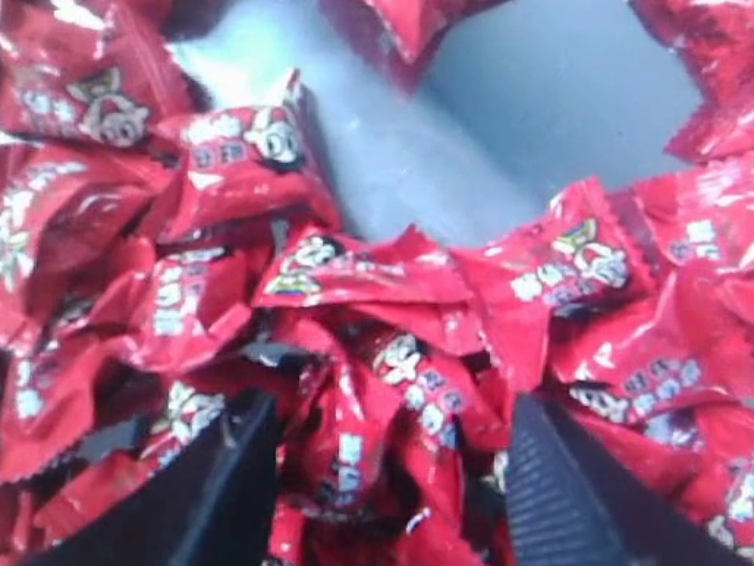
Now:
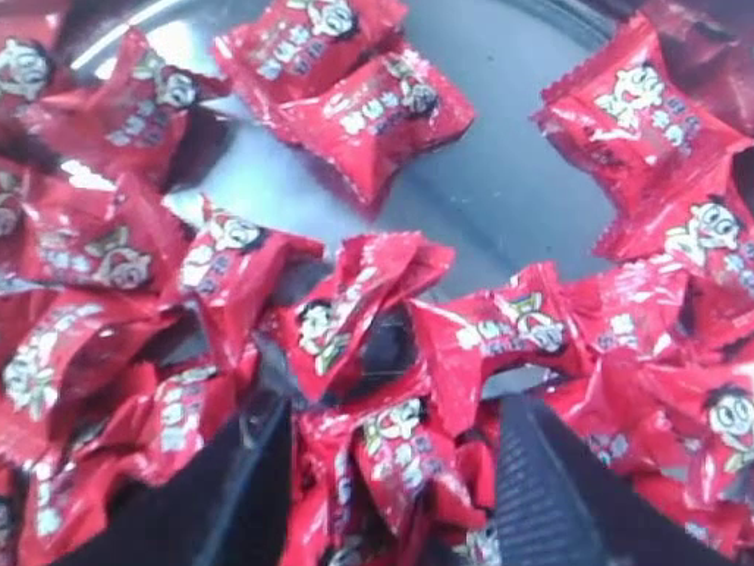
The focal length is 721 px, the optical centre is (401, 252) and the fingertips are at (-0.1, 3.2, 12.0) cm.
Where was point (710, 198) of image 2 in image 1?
out of view
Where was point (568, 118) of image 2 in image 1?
out of view
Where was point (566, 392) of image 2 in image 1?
[631, 311]
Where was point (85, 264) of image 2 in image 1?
[69, 110]
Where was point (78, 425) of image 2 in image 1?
[64, 301]
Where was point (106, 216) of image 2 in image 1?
[94, 54]
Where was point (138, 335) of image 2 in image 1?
[131, 200]
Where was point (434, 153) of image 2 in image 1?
[492, 11]
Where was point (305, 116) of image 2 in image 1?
out of view
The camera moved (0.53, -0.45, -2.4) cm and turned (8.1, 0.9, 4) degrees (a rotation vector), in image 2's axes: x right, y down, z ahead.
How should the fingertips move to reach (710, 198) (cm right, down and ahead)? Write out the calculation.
In image 1: out of view, so can't triangulate
Depth by eye ~ 15.8 cm
Right of the camera = (x - centre x) * depth / focal length = (710 - 401) * 15.8 / 721 = 6.8 cm
Down from the camera = (y - centre y) * depth / focal length = (198 - 252) * 15.8 / 721 = -1.2 cm
From the fingertips = (right, down, depth) - fingertips = (6.8, -1.2, 15.8) - (-0.1, 3.2, 12.0) = (6.9, -4.4, 3.8) cm
Is that point where the fingertips would close? no
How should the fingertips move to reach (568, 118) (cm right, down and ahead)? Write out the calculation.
In image 1: out of view, so can't triangulate
Depth by eye ~ 16.8 cm
Right of the camera = (x - centre x) * depth / focal length = (568 - 401) * 16.8 / 721 = 3.9 cm
Down from the camera = (y - centre y) * depth / focal length = (118 - 252) * 16.8 / 721 = -3.1 cm
From the fingertips = (right, down, depth) - fingertips = (3.9, -3.1, 16.8) - (-0.1, 3.2, 12.0) = (4.0, -6.3, 4.8) cm
Is that point where the fingertips would close? no
